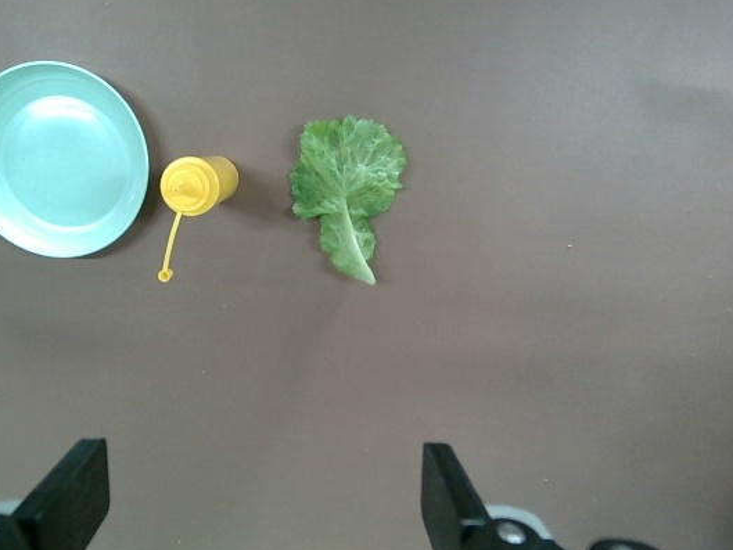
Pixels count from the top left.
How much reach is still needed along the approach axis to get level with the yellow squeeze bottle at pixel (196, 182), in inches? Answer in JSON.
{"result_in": 10.6}
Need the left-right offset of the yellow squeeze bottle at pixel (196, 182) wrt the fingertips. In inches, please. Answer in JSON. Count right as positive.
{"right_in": -2.8}
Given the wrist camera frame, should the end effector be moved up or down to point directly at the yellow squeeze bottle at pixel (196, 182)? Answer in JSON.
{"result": "up"}
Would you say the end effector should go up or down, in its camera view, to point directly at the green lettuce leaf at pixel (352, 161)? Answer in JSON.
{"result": "up"}
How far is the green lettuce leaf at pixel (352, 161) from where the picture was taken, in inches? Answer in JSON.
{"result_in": 21.6}
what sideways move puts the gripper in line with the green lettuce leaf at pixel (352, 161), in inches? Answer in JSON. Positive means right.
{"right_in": 2.5}
